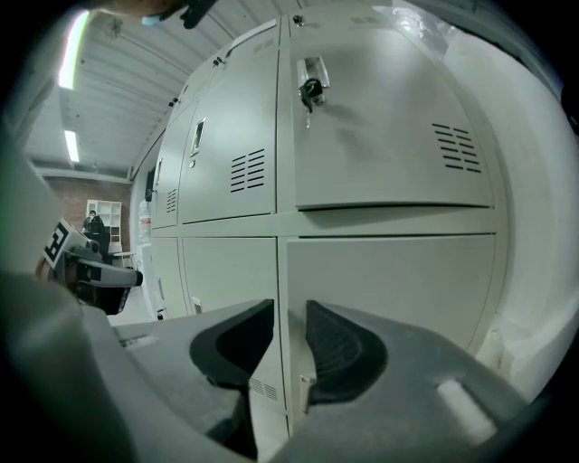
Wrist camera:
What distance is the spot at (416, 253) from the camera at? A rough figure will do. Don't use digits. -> eleven centimetres
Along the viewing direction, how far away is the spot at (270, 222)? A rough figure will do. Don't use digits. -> nineteen centimetres
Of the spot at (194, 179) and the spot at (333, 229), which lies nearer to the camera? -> the spot at (333, 229)
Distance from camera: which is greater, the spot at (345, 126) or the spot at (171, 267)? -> the spot at (171, 267)
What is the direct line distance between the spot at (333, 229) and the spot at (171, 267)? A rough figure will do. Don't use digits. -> forty-five centimetres
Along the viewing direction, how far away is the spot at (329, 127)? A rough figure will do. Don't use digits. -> fourteen centimetres
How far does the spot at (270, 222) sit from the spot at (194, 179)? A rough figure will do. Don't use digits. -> twenty-three centimetres
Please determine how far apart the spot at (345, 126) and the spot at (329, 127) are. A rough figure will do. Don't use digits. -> two centimetres
